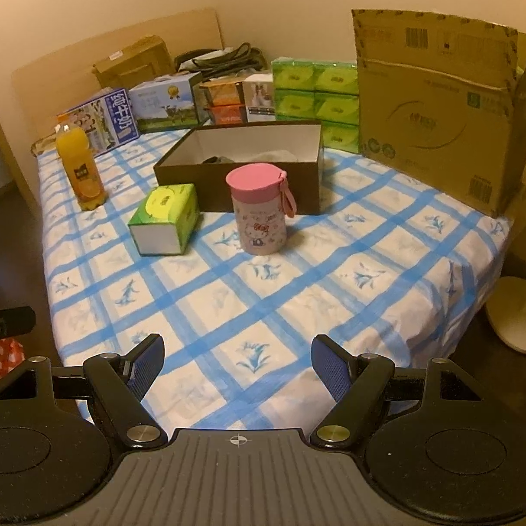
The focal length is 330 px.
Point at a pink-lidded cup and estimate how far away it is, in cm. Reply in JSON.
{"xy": [261, 196], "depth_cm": 49.4}
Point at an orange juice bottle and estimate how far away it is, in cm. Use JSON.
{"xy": [73, 149], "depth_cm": 71.5}
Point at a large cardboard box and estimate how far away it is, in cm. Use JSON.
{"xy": [446, 86], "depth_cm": 46.9}
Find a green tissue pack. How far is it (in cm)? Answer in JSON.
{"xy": [163, 223], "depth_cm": 55.8}
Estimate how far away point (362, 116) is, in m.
0.725
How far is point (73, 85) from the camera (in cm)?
151.9
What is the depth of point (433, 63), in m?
0.464
